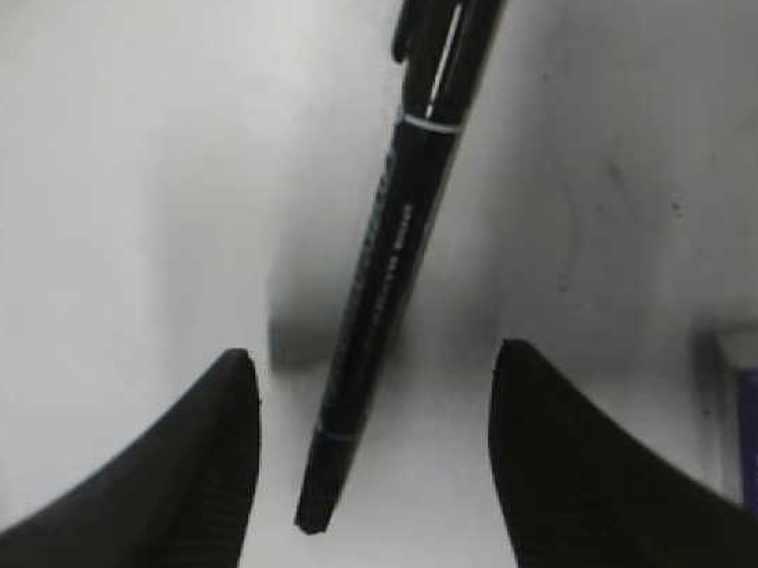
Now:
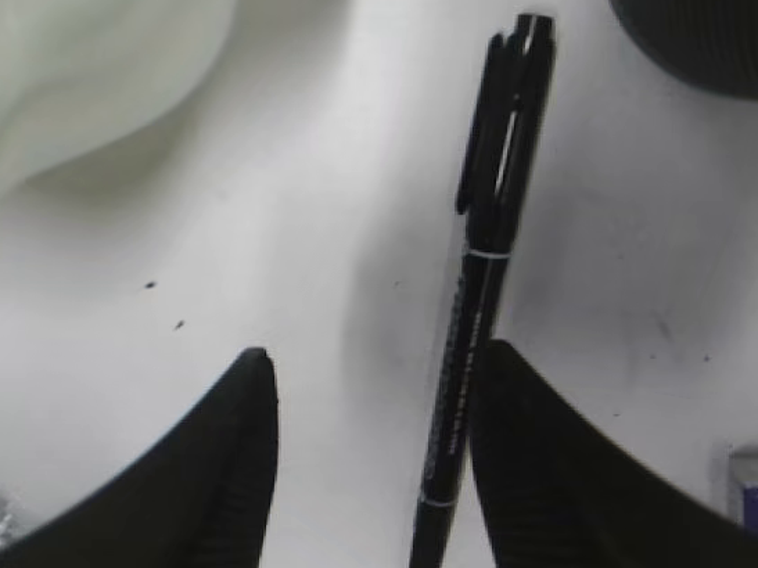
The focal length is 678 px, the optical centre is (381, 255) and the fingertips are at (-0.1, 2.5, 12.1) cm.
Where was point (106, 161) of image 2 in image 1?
out of view
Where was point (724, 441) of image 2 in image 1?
[707, 312]
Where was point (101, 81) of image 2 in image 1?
out of view
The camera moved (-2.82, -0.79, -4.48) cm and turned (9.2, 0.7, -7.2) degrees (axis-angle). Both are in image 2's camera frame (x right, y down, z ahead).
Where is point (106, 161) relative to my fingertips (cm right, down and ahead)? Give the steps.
Same point in image 1: out of view, so can't triangulate
Depth ~ 16.4 cm
Right of the camera = (x - centre x) * depth / focal length = (106 - 381) * 16.4 / 678 = -6.7 cm
Down from the camera = (y - centre y) * depth / focal length = (161 - 255) * 16.4 / 678 = -2.3 cm
From the fingertips = (right, down, depth) - fingertips = (-6.7, -2.3, 16.4) - (-0.1, 2.5, 12.1) = (-6.6, -4.8, 4.3) cm
Would the fingertips close on that exact spot? no
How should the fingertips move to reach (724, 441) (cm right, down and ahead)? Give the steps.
Same point in image 1: (707, 312)
Lens distortion: small
Corrected for the turn = (707, 312) rotated by (-9.2, -0.7, 7.2) degrees = (690, 465)
Disparity in x = 690 - 724 = -34 px
Pixels from centre = 690 - 381 = 309 px
Depth = (focal length * move right - pixels from centre * move ahead) / disparity = (678 * (-2.82) - 309 * (-4.48)) / (-34) = (-1911.96 - (-1384.32)) / (-34) = -527.64 / (-34) = 15.5 cm
Right of the camera = (x - centre x) * depth / focal length = (724 - 381) * 15.5 / 678 = 7.8 cm
Down from the camera = (y - centre y) * depth / focal length = (441 - 255) * 15.5 / 678 = 4.3 cm
From the fingertips = (right, down, depth) - fingertips = (7.8, 4.3, 15.5) - (-0.1, 2.5, 12.1) = (7.9, 1.8, 3.4) cm
Would the fingertips close on that exact spot? no
